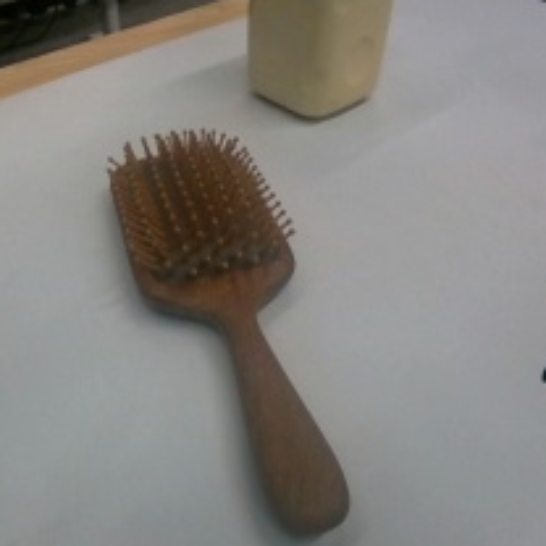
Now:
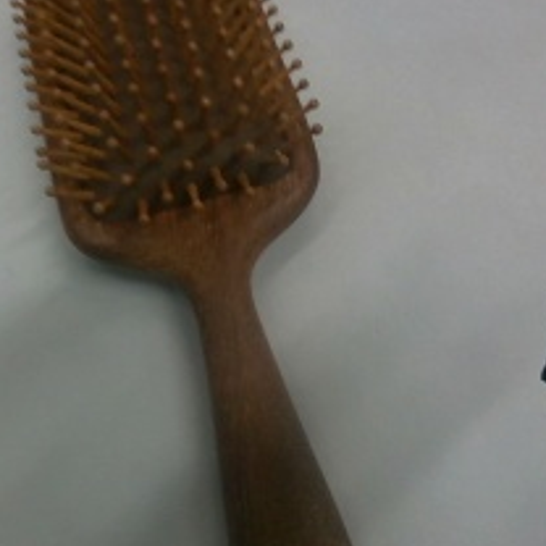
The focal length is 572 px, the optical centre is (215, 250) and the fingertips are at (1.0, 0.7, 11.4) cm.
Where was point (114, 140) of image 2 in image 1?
[170, 237]
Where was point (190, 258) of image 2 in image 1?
[219, 301]
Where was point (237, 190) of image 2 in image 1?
[247, 265]
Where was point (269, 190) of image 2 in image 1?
[266, 268]
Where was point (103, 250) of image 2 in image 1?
[163, 299]
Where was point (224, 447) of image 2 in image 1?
[249, 429]
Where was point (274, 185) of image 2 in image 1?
[269, 266]
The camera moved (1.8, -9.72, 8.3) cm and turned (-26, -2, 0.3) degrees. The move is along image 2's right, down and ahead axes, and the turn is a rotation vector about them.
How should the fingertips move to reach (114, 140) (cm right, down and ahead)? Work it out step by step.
Same point in image 1: (170, 237)
Lens distortion: small
Corrected for the turn = (170, 237) rotated by (26, 2, -0.3) degrees = (185, -45)
Parallax in y = -45 − 140 = -185 px
Pixels from centre = -45 − 250 = -295 px
Depth = (focal length × move down − pixels from centre × move ahead) / parallax = (572 × (-9.72) − (-295) × 8.3) / (-185) = (-5559.84 − (-2448.5)) / (-185) = -3111.34 / (-185) = 16.8 cm
Right of the camera = (x − centre x) × depth / focal length = (114 − 215) × 16.8 / 572 = -3.0 cm
Down from the camera = (y − centre y) × depth / focal length = (140 − 250) × 16.8 / 572 = -3.2 cm
Offset = (right, down, depth) − fingertips = (-3.0, -3.2, 16.8) − (1.0, 0.7, 11.4) = (-4.0, -3.9, 5.4) cm
Between the fingers? no
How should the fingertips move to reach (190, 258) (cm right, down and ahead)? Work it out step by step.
Same point in image 1: (219, 301)
Lens distortion: small
Corrected for the turn = (219, 301) rotated by (26, 2, -0.3) degrees = (240, 31)
Parallax in y = 31 − 258 = -227 px
Pixels from centre = 31 − 250 = -219 px
Depth = (focal length × move down − pixels from centre × move ahead) / parallax = (572 × (-9.72) − (-219) × 8.3) / (-227) = (-5559.84 − (-1817.7)) / (-227) = -3742.14 / (-227) = 16.5 cm
Right of the camera = (x − centre x) × depth / focal length = (190 − 215) × 16.5 / 572 = -0.7 cm
Down from the camera = (y − centre y) × depth / focal length = (258 − 250) × 16.5 / 572 = 0.2 cm
Offset = (right, down, depth) − fingertips = (-0.7, 0.2, 16.5) − (1.0, 0.7, 11.4) = (-1.7, -0.5, 5.1) cm
Between the fingers? no
